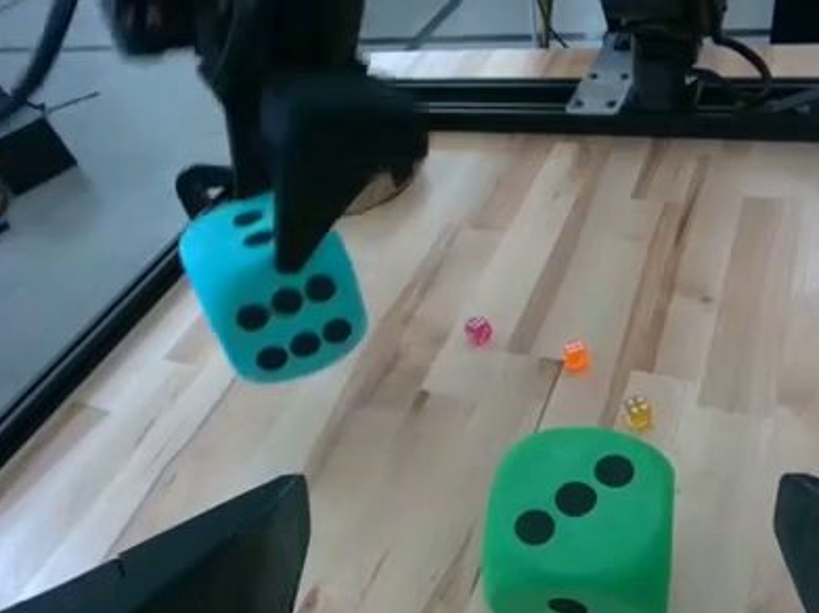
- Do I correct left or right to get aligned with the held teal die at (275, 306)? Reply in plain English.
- The held teal die at (275, 306) lies to the gripper's left.
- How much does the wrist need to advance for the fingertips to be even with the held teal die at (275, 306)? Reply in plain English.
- The approach depth from the fingertips to the held teal die at (275, 306) is about 24.5 cm.
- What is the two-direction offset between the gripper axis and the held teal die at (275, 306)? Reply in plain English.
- To center the held teal die at (275, 306) on the tool axis, the gripper moves 12.0 cm left and 2.8 cm down.
